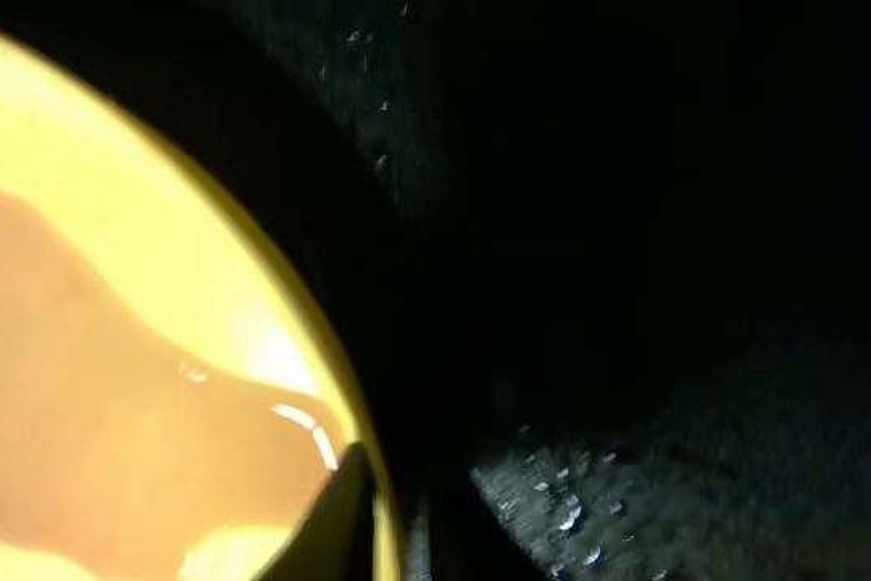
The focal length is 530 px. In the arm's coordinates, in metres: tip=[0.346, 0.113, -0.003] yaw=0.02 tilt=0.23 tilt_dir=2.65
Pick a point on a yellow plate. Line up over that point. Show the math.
Yellow plate: at (120, 422)
Going straight down, the gripper lands at: (388, 469)
Offset right in the image ≈ -0.055 m
Offset up in the image ≈ 0.004 m
Image right, in the arm's axes = (cos(yaw), sin(yaw)) = (cos(0.02), sin(0.02)) = (1.000, 0.020)
Image up, in the arm's axes = (-sin(yaw), cos(yaw)) = (-0.020, 1.000)
Move = offset right × image right + offset up × image up = -0.055 × (1.000, 0.020) + 0.004 × (-0.020, 1.000) = (-0.055, 0.003) m
New position = tip + move = (0.346, 0.113) + (-0.055, 0.003) = (0.291, 0.116) m
Length of the move = √((-0.055)² + 0.003²) = 0.055 m
Lined up before the move (within 0.02 m)? 0.055 ≥ 0.02, so no
